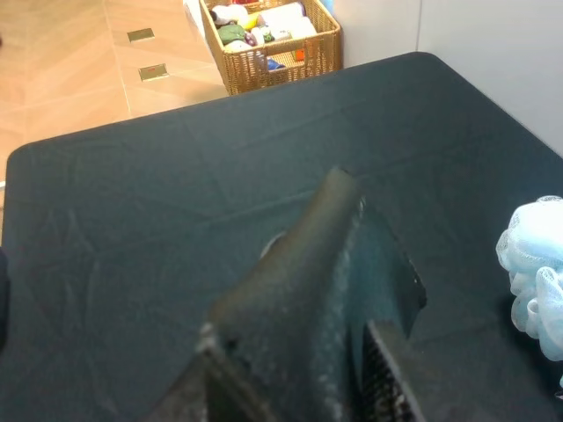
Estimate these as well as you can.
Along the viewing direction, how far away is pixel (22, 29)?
approx. 257.2 cm

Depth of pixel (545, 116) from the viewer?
approx. 60.6 cm

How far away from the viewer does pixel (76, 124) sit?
approx. 201.6 cm

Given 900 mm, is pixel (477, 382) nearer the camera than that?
yes

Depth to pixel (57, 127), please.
approx. 200.5 cm

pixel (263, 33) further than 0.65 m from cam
yes

